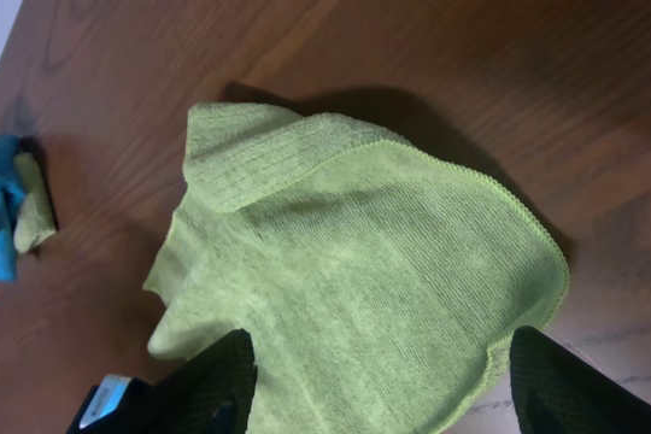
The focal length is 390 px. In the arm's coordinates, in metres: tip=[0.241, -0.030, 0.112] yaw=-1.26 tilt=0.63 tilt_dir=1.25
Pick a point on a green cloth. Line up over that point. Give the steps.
Green cloth: pixel (351, 248)
Going straight down, the gripper lands at: (497, 269)
Error right in the picture ≈ -0.087 m
Error up in the picture ≈ 0.004 m
Picture right, in the arm's axes = (cos(yaw), sin(yaw)) = (cos(-1.26), sin(-1.26)) = (0.306, -0.952)
Picture up, in the arm's axes = (-sin(yaw), cos(yaw)) = (0.952, 0.306)
Move = error right × picture right + error up × picture up = -0.087 × (0.306, -0.952) + 0.004 × (0.952, 0.306) = (-0.023, 0.084) m
Goal = tip + move = (0.241, -0.030) + (-0.023, 0.084) = (0.218, 0.054) m
Distance to move = √((-0.023)² + 0.084²) = 0.087 m
Lined up already (within 0.02 m)? 0.087 ≥ 0.02, so no
